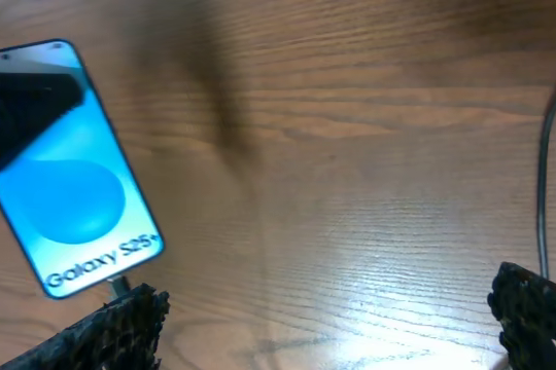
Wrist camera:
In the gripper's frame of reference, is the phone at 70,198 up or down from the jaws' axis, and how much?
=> 2.8 cm down
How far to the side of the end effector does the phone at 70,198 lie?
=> 16.0 cm to the left
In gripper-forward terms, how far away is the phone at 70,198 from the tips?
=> 12.0 cm
